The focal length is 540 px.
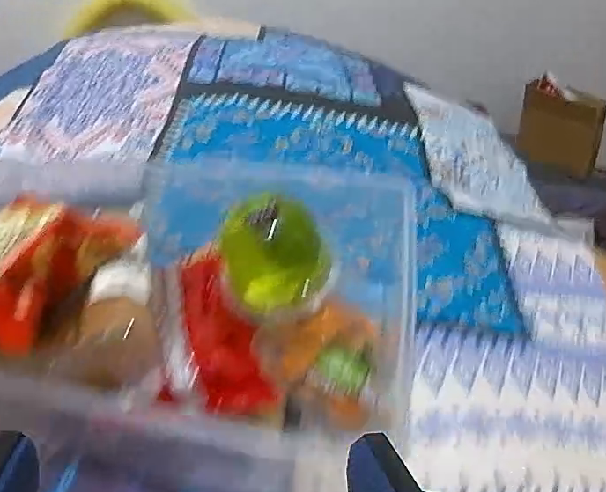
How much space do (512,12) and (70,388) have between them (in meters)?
1.443

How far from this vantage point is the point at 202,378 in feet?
0.727

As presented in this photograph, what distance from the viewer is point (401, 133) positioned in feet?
1.634

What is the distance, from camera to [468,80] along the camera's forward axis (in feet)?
4.624

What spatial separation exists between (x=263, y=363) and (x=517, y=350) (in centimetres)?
15.7

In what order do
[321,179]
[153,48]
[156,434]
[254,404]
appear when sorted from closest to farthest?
[156,434] → [254,404] → [321,179] → [153,48]

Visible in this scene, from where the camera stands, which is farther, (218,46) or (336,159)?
(218,46)

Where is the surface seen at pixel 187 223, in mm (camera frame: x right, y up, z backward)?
(-78, 16, -364)

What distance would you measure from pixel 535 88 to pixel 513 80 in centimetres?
27.6

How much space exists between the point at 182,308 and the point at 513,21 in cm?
137.9

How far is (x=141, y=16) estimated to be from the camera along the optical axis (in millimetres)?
1250

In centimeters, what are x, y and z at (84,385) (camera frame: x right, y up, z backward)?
(-8.5, -5.4, -19.6)

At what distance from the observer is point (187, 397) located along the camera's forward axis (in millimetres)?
221

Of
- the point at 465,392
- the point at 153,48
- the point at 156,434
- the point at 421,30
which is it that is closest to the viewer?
the point at 156,434

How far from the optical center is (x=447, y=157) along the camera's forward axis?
485 mm

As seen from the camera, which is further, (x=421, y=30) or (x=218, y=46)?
(x=421, y=30)

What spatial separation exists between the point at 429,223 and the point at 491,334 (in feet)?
0.327

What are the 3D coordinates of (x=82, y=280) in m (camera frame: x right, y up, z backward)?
(-0.095, -0.014, -0.223)

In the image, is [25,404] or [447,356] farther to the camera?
[447,356]

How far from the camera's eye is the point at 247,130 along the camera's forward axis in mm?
463

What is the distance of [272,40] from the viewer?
24.08 inches

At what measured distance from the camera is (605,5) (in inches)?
49.00

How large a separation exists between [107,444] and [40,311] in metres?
0.063
